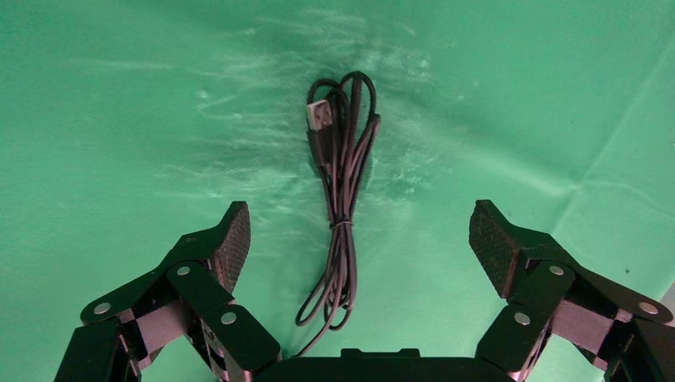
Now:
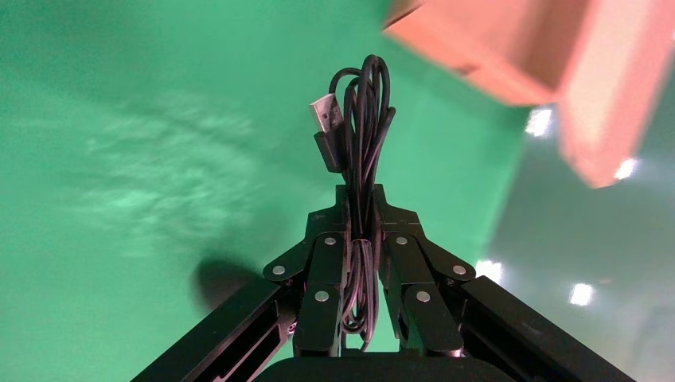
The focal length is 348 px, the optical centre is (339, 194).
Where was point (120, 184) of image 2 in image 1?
[245, 163]
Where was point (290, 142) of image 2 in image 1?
[483, 91]
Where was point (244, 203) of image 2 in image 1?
[410, 185]
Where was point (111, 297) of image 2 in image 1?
hidden
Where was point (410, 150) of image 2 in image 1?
[647, 97]
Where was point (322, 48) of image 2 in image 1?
out of view
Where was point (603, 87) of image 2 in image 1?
out of view
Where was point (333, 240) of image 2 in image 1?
on the gripper
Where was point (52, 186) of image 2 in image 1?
[155, 170]
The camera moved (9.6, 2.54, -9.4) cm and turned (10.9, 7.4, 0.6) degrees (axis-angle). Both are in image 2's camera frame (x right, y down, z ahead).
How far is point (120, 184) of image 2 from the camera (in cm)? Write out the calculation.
Match in image 1: (245, 163)
Lens distortion: small
Without the rotation = (245, 163) rotated by (-10.9, -7.4, -0.6) degrees = (194, 231)
Shift in x = 194 - 120 = 74 px
Pixels from centre = 194 - 339 = -145 px
Depth = (focal length * move right - pixels from centre * move ahead) / shift = (348 * 9.6 - (-145) * (-9.4)) / 74 = (3340.8 - 1363) / 74 = 1977.8 / 74 = 26.7 cm
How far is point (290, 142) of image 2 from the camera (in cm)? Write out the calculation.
Match in image 1: (483, 91)
Lens distortion: small
Without the rotation = (483, 91) rotated by (-10.9, -7.4, -0.6) degrees = (428, 162)
Shift in x = 428 - 290 = 138 px
Pixels from centre = 428 - 339 = 89 px
Depth = (focal length * move right - pixels from centre * move ahead) / shift = (348 * 9.6 - 89 * (-9.4)) / 138 = (3340.8 - (-836.6)) / 138 = 4177.4 / 138 = 30.3 cm
